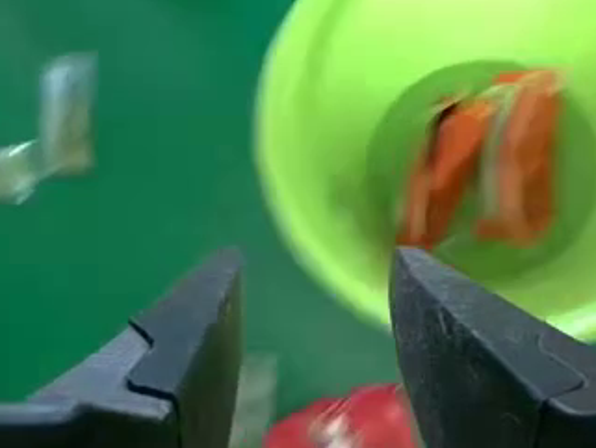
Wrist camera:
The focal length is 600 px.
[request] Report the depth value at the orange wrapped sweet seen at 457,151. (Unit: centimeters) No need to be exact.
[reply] 28 cm
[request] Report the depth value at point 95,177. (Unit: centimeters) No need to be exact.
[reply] 36 cm
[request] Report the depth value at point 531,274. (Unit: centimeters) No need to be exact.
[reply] 26 cm
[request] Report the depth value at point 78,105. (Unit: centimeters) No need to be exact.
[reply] 37 cm
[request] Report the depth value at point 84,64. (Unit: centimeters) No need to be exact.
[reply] 37 cm
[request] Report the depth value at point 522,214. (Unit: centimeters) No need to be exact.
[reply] 27 cm
